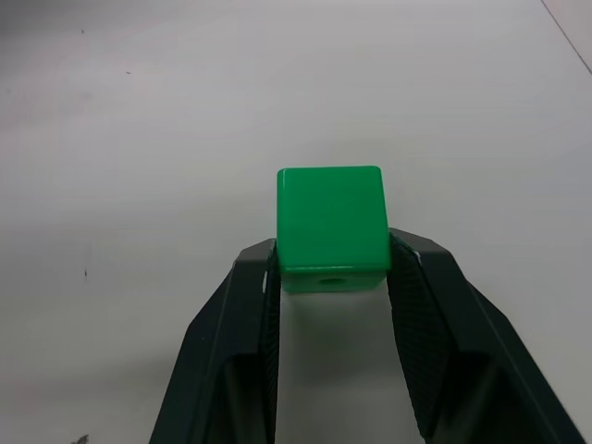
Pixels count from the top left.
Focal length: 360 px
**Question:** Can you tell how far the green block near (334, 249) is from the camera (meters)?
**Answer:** 0.085 meters

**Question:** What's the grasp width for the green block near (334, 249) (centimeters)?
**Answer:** 2.6 centimeters

